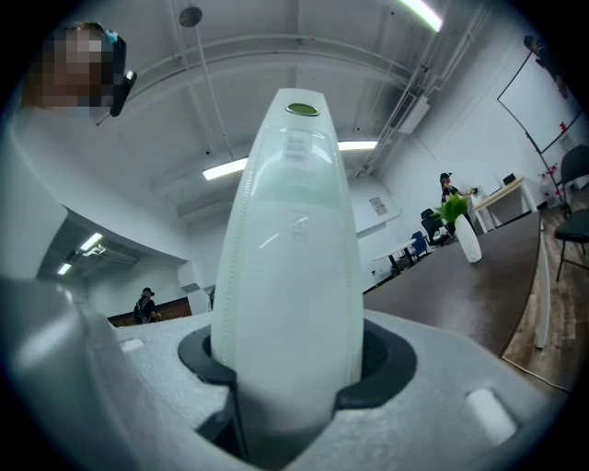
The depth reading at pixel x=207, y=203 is 9.6 ft.
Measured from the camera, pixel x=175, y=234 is 8.2 ft away.
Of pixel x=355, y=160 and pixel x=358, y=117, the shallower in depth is pixel x=358, y=117.
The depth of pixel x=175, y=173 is 6.8 ft.
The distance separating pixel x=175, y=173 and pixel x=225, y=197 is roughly 4.0 ft.
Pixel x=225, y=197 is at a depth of 9.9 ft.
